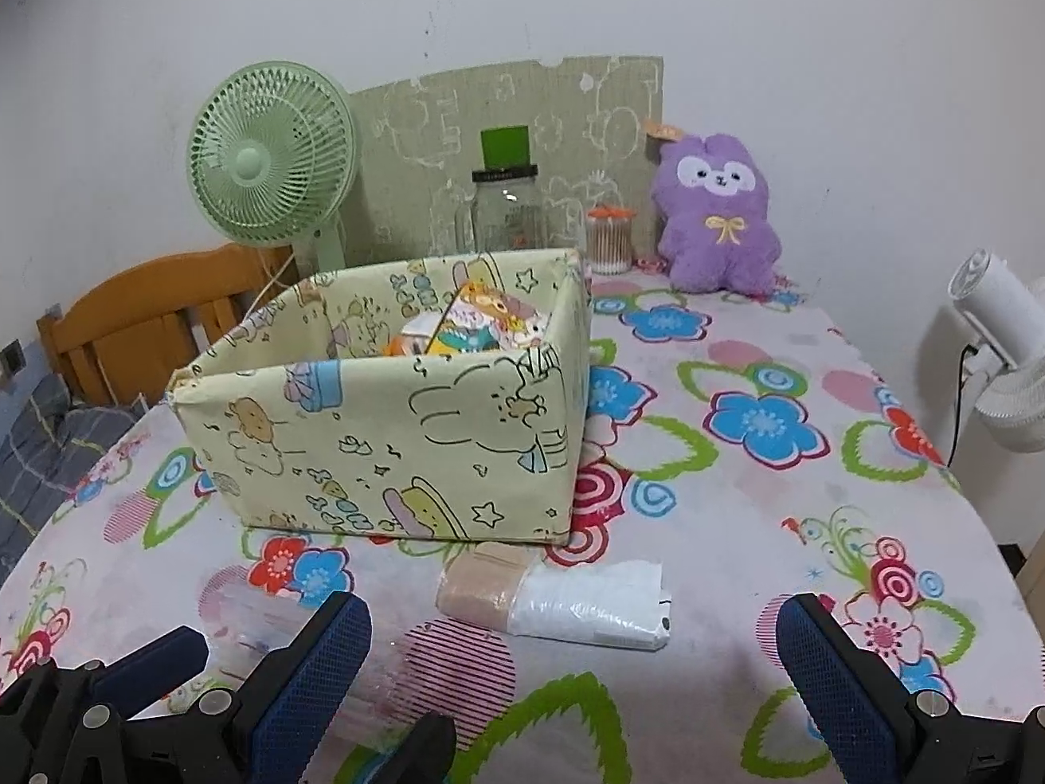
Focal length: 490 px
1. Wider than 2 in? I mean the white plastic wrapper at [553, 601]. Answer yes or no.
No
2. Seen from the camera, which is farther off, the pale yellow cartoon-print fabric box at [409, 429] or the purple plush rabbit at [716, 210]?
The purple plush rabbit
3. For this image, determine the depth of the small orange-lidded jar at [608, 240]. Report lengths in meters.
Approx. 0.533 m
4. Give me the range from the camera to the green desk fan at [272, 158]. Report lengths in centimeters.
Approx. 35.1 cm
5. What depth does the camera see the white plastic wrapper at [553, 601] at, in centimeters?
Approx. 18.1 cm
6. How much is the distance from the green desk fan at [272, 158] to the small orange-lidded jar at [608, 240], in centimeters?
Approx. 38.7 cm
